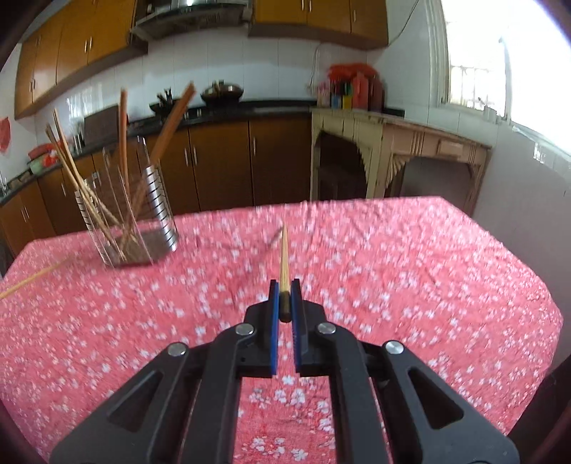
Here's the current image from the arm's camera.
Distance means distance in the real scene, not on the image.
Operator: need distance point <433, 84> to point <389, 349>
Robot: Roughly 169.1 centimetres.
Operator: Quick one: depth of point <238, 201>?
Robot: Roughly 147.5 centimetres.
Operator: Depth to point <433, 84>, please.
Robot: Roughly 96.8 centimetres.
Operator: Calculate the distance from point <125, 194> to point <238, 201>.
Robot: Roughly 127.2 centimetres.
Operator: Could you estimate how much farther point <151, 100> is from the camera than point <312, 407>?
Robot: Roughly 120.9 centimetres.
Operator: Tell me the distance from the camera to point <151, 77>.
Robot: Roughly 123.0 centimetres.
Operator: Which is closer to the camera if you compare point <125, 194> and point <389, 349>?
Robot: Point <389, 349>.
